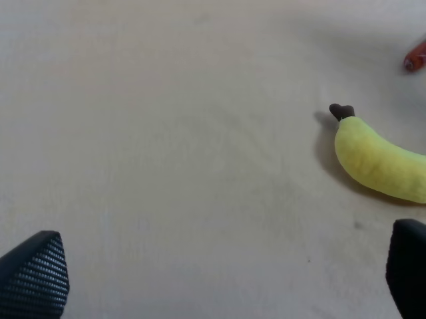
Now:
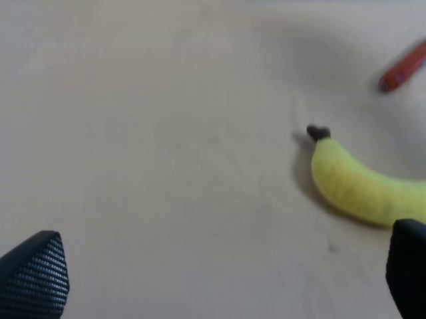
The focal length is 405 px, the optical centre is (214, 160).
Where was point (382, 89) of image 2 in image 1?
[407, 69]
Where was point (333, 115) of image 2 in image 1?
[356, 96]
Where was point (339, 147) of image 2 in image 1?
[363, 125]
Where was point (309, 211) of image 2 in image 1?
[333, 189]
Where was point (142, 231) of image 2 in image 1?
[165, 209]
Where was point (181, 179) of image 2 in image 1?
[203, 159]
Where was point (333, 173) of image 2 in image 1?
[357, 149]
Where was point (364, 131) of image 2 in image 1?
[389, 111]
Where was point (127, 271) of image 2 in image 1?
[151, 247]
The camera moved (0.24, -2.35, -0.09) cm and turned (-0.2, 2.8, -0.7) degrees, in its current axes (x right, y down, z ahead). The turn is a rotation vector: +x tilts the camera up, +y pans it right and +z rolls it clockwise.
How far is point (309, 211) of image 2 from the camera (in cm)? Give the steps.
Match in image 1: (333, 189)
Lens distortion: small
With the camera's turn undone = (333, 189) rotated by (0.2, -2.8, 0.7) degrees = (311, 189)
Parallax in y = 189 - 211 = -22 px
Pixels from centre = 189 - 160 = 29 px
Depth = (focal length * move down - pixels from centre * move ahead) / parallax = (405 * (-2.35) - 29 * (-0.09)) / (-22) = (-951.75 - (-2.61)) / (-22) = -949.14 / (-22) = 43.1 cm
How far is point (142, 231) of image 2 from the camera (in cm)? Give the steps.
Match in image 1: (165, 209)
Lens distortion: small
With the camera's turn undone = (165, 209) rotated by (0.2, -2.8, 0.7) degrees = (144, 207)
Parallax in y = 207 - 231 = -24 px
Pixels from centre = 207 - 160 = 47 px
Depth = (focal length * move down - pixels from centre * move ahead) / parallax = (405 * (-2.35) - 47 * (-0.09)) / (-24) = (-951.75 - (-4.23)) / (-24) = -947.52 / (-24) = 39.5 cm
